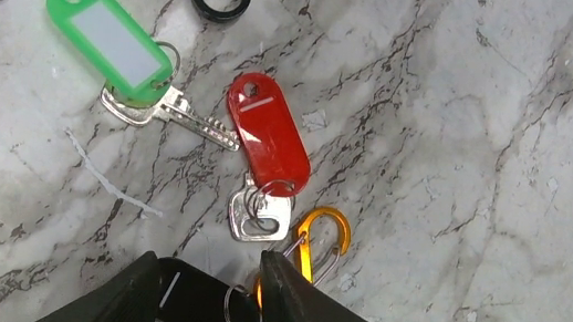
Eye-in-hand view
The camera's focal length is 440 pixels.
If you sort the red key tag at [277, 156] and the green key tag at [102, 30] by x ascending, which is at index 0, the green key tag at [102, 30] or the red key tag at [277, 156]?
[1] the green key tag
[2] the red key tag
[1] the green key tag
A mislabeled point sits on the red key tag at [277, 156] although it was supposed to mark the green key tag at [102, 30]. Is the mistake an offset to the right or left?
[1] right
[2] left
[1] right
